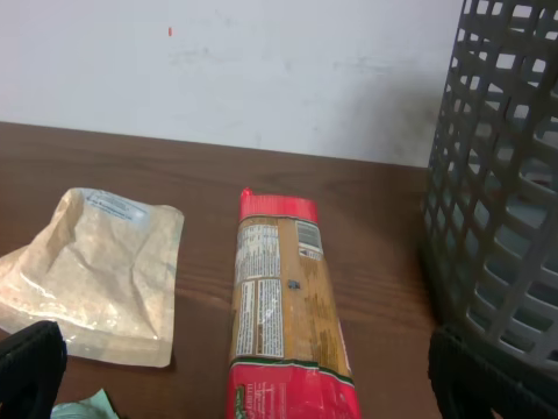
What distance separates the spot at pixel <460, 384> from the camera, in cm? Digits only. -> 8.3
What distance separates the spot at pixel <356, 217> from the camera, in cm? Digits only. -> 47.7
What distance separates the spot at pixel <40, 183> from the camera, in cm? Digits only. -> 46.5
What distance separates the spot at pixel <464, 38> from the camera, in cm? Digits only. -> 32.4
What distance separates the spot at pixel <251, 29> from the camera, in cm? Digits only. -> 53.5
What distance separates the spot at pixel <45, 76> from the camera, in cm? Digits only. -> 58.3
